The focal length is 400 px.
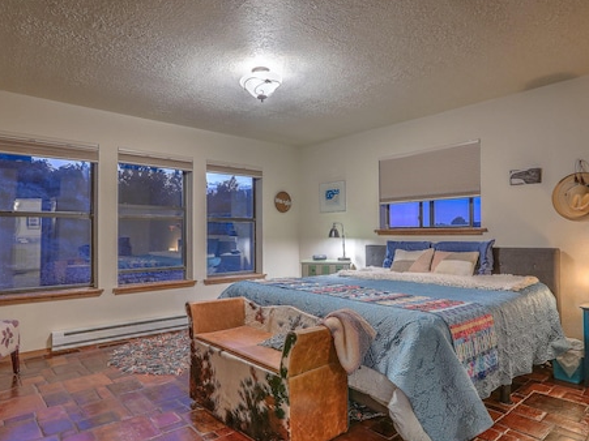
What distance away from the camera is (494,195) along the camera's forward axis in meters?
4.06

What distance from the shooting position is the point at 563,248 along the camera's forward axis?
3608 mm

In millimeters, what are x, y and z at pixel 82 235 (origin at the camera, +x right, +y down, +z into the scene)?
(-2293, 165, 4177)

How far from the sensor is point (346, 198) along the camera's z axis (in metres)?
5.43

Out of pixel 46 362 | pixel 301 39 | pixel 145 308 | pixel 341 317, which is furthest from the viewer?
pixel 145 308

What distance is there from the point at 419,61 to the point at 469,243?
1826 millimetres

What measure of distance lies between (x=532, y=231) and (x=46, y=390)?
4.34 m

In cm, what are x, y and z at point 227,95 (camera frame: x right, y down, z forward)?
(-64, -119, 378)

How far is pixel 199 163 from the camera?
4993mm

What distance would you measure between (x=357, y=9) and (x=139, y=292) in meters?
3.62

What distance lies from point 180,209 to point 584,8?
420cm

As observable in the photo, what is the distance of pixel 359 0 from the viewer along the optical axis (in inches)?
89.9

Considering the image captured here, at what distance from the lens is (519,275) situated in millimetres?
3664

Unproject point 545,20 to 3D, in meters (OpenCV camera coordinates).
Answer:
(1.54, -1.24, 2.55)

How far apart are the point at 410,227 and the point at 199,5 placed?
3407 mm

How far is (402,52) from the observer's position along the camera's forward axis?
9.74 feet

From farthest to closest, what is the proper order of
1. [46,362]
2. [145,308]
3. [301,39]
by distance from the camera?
[145,308]
[46,362]
[301,39]

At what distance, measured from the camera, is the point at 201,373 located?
101 inches

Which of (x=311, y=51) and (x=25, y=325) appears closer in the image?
(x=311, y=51)

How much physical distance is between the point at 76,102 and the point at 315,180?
325 centimetres

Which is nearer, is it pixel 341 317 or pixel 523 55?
pixel 341 317

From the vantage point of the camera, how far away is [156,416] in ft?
8.11
